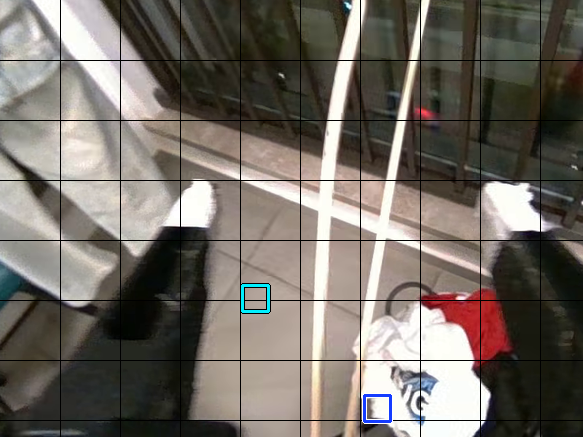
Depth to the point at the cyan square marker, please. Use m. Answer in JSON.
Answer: {"value_m": 1.6}
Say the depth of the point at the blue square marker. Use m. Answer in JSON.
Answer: {"value_m": 1.0}
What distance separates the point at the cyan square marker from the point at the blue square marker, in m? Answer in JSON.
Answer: {"value_m": 0.7}
